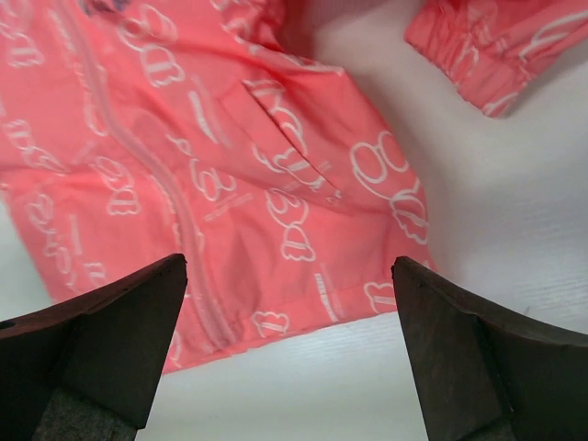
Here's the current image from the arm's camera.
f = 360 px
Distance of the spot at pixel (243, 163) relative to the spot at pixel (176, 344)?
[1] 10.7 centimeters
[2] 16.8 centimeters
Answer: [2] 16.8 centimeters
How far back from the lens is the spot at pixel (11, 308)?
[1] 42.7 centimeters
[2] 62.5 centimeters
Answer: [1] 42.7 centimeters
What depth does the camera see the spot at pixel (460, 427) at?
[1] 4.3 centimeters
[2] 17.2 centimeters
[3] 8.6 centimeters
[4] 34.4 centimeters
Answer: [3] 8.6 centimeters
What's the difference between how far the spot at pixel (243, 163) is and how far the spot at pixel (507, 51) is from the camera?
[1] 5.8 centimeters
[2] 3.3 centimeters
[3] 1.9 centimeters
Answer: [1] 5.8 centimeters
Estimate depth: the spot at pixel (525, 171).
[1] 45.6 centimeters
[2] 21.6 centimeters
Answer: [2] 21.6 centimeters
How far from the camera would you say the spot at pixel (512, 309) is?
[1] 22.8 centimeters
[2] 154.2 centimeters
[3] 81.5 centimeters
[4] 43.1 centimeters
Answer: [1] 22.8 centimeters
What's the depth of the spot at pixel (176, 344) in this frame?
[1] 30.0 centimeters
[2] 11.0 centimeters
[3] 18.2 centimeters
[4] 6.7 centimeters
Answer: [1] 30.0 centimeters
